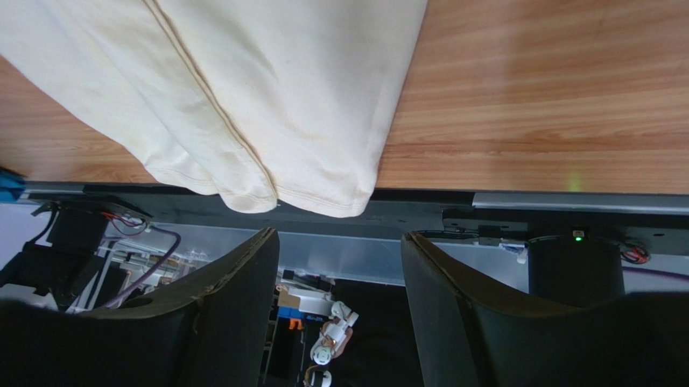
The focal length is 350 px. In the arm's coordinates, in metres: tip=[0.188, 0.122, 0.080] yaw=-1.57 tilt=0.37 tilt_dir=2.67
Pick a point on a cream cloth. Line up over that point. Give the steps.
Cream cloth: pixel (240, 89)
Spot straight below the gripper: (362, 102)
Offset right in the image ≈ -0.064 m
Offset up in the image ≈ -0.004 m
Image right, in the arm's axes = (cos(yaw), sin(yaw)) = (cos(-1.57), sin(-1.57)) = (0.001, -1.000)
Image up, in the arm's axes = (-sin(yaw), cos(yaw)) = (1.000, 0.001)
Move = offset right · image right + offset up · image up = -0.064 · (0.001, -1.000) + (-0.004) · (1.000, 0.001) = (-0.004, 0.064) m
Target = tip + move = (0.188, 0.122) + (-0.004, 0.064) = (0.184, 0.186) m
Distance to move = √((-0.004)² + 0.064²) = 0.064 m
Lined up before the move (within 0.02 m)? 0.064 ≥ 0.02, so no
